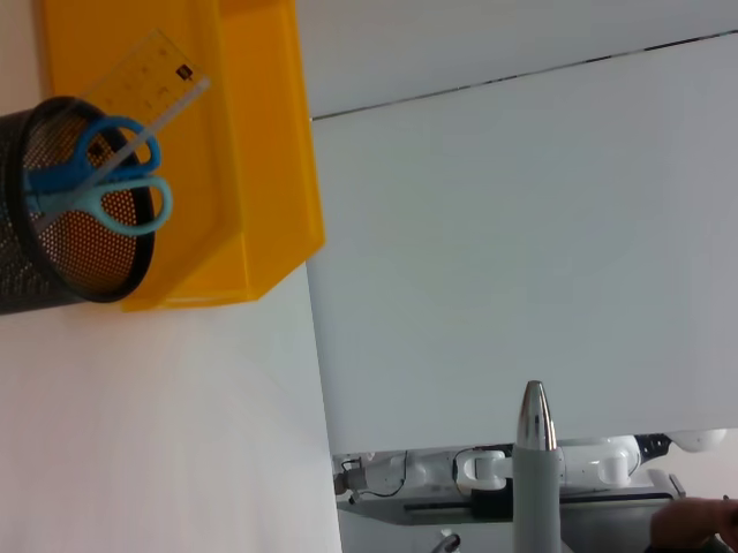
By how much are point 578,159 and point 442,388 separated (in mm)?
292

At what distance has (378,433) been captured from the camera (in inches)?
32.13

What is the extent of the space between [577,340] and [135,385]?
0.477 meters

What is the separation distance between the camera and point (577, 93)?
0.758m

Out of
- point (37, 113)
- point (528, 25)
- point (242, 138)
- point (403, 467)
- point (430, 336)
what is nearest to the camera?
point (37, 113)

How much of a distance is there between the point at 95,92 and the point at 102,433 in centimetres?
22.5

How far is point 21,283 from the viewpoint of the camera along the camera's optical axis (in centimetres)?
27.5

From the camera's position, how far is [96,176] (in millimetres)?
298

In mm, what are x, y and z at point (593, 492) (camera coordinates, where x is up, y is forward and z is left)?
(-558, 1854, -607)

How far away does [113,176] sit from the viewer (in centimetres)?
30.6

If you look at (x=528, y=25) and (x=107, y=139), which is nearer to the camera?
(x=107, y=139)

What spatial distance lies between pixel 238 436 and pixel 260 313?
127 mm

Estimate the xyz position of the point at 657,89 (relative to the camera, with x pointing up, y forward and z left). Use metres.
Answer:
(0.198, 0.735, -0.307)

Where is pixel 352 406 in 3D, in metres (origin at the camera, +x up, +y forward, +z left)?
(-0.149, 0.824, 0.010)

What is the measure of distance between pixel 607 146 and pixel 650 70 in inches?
3.45

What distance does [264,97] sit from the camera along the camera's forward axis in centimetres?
51.5

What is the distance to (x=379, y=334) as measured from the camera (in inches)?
32.12

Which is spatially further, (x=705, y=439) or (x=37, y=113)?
(x=705, y=439)

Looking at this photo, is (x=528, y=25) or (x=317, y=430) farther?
(x=317, y=430)

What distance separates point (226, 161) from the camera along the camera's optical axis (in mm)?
382

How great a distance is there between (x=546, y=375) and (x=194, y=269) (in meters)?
0.490

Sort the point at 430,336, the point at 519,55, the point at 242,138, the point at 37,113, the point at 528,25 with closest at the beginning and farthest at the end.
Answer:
the point at 37,113
the point at 242,138
the point at 528,25
the point at 519,55
the point at 430,336

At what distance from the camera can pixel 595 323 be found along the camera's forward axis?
29.54 inches
